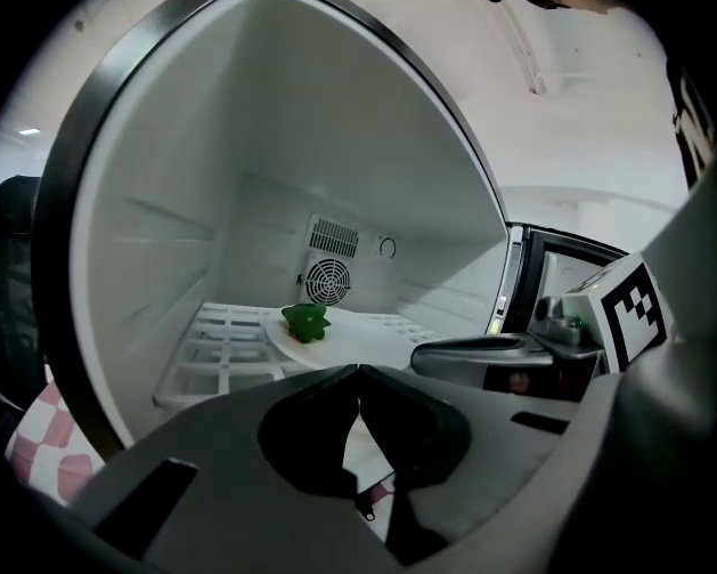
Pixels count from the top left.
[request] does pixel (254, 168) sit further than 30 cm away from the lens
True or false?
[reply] False
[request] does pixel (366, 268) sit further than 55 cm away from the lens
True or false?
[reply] False
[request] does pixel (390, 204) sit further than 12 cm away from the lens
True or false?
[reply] True
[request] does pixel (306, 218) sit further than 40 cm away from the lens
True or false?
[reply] False
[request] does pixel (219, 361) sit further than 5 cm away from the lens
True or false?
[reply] True
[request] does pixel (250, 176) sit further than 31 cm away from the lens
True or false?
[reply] False
